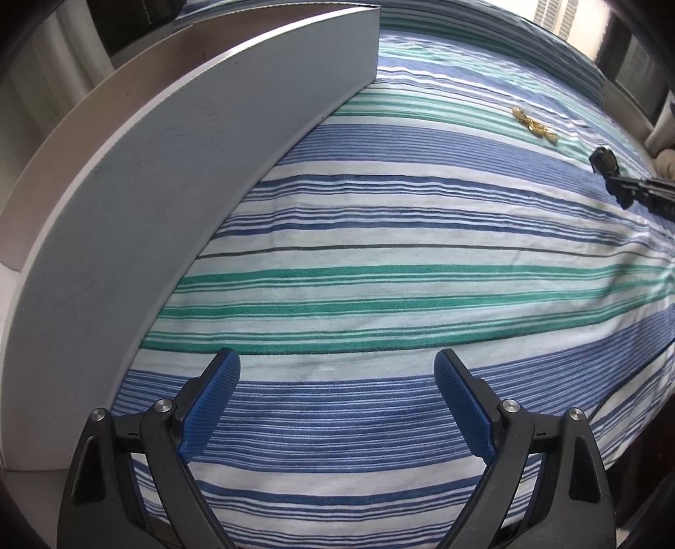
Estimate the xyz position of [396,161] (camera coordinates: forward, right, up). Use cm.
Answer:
(18.4, 4.8, 9.2)

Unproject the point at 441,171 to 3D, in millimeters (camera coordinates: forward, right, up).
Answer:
(180, 83, 85)

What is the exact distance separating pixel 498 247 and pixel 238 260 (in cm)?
17.4

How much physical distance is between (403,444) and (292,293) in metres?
0.104

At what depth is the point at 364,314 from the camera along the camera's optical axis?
141 mm

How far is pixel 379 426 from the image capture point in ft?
0.388

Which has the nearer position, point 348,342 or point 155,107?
point 155,107

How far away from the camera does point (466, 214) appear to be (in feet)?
0.539

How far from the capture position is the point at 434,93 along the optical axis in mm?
231

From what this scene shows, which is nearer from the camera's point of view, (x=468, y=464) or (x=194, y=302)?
(x=468, y=464)

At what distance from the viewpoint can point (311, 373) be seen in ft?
0.427

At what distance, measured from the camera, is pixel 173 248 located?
13.4cm

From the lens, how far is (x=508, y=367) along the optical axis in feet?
0.411

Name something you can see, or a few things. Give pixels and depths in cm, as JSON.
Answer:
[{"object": "box", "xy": [168, 169], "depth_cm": 10.4}]

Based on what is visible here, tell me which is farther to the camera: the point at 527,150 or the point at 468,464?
the point at 527,150

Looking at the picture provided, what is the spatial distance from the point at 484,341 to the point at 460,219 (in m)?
0.084

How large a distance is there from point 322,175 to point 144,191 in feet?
0.400

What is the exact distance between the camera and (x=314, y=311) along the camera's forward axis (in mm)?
143
